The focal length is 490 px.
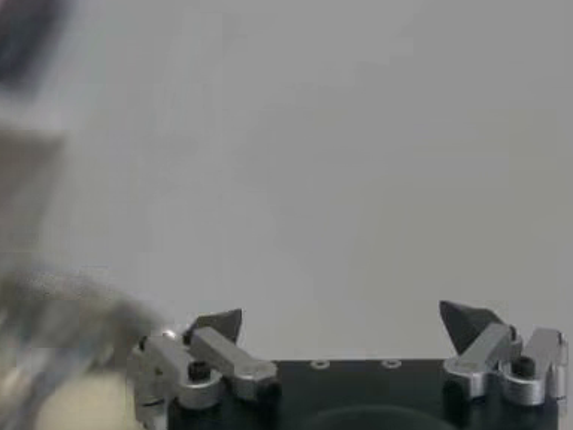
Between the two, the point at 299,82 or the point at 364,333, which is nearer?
the point at 364,333

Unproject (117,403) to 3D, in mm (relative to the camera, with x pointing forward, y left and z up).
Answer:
(349, 116, -130)

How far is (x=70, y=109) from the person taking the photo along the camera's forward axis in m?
0.890

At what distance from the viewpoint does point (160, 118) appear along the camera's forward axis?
0.759 m

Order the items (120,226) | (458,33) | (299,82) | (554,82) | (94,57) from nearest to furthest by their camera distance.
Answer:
(554,82)
(458,33)
(299,82)
(120,226)
(94,57)

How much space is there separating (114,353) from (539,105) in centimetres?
43.9

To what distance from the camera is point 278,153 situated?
0.626 m

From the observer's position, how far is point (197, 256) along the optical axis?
671 millimetres

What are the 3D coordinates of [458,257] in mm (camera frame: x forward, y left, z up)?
(479, -172, -42)

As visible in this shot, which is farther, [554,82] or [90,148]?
[90,148]

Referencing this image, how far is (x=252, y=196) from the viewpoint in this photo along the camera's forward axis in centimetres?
63.7

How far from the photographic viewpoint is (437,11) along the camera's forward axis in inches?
21.06

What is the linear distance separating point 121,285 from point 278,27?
1.419ft

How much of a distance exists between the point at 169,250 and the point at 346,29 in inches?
14.97

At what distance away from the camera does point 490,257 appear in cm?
46.2

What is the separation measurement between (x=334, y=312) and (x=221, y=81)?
366mm

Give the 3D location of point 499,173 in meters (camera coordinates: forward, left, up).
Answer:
(0.470, -0.210, 0.040)

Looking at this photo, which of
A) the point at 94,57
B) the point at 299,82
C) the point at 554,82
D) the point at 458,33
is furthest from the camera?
the point at 94,57

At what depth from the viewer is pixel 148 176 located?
750 millimetres

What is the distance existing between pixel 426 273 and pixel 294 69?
314mm

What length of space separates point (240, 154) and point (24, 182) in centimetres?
49.5

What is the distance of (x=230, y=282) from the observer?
0.634 m

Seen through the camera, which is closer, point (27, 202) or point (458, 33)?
point (458, 33)
